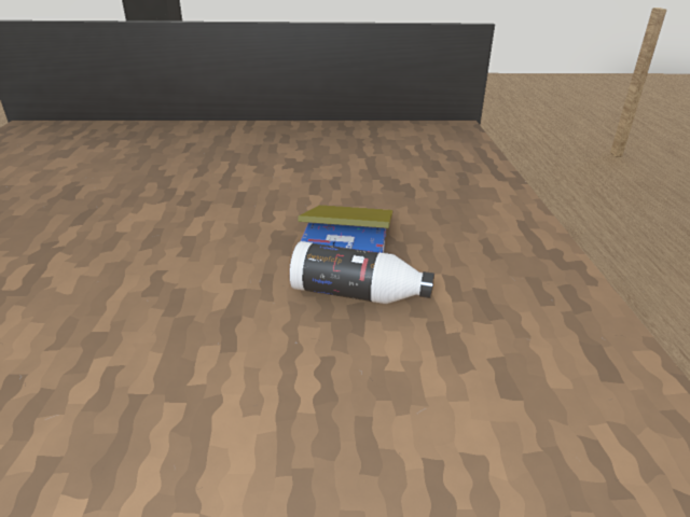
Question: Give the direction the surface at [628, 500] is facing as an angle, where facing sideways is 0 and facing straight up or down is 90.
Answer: 90 degrees.

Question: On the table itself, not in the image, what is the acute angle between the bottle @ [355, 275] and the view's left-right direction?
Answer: 15 degrees.

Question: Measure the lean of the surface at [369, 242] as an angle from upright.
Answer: 90 degrees.

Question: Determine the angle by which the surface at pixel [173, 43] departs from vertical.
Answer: 0 degrees.

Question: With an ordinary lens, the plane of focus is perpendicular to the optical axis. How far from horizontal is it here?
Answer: 58 degrees.

